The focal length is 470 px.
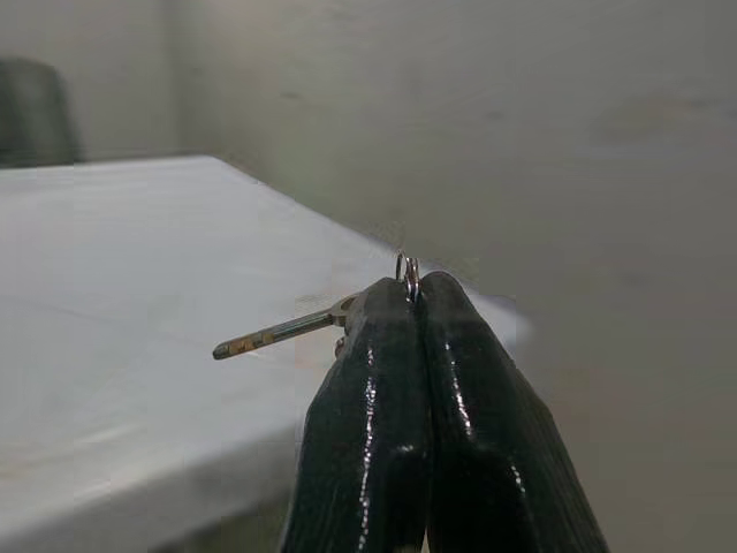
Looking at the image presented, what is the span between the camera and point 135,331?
296mm

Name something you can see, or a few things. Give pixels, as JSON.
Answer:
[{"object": "keys", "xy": [281, 333]}]

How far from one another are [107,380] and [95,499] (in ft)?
0.254

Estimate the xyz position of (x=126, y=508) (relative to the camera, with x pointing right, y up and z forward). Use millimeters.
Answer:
(-100, -98, 193)

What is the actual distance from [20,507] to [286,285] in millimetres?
210

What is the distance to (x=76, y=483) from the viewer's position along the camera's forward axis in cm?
19.2

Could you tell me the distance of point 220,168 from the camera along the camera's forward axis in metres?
0.786

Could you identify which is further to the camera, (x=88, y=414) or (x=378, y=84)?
(x=378, y=84)

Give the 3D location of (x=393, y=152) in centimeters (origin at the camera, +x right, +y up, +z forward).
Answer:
(4.3, 20.9, 81.5)

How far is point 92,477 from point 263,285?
18.7 centimetres

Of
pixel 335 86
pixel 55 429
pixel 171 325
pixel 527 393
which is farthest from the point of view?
pixel 335 86

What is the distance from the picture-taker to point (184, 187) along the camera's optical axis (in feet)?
2.607

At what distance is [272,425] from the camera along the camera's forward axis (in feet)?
0.729

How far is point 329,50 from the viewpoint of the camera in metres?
0.879

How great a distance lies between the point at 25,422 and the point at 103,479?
62 millimetres

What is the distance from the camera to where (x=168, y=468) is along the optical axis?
201 mm

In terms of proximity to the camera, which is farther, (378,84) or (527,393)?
(378,84)

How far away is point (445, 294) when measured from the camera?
0.281ft
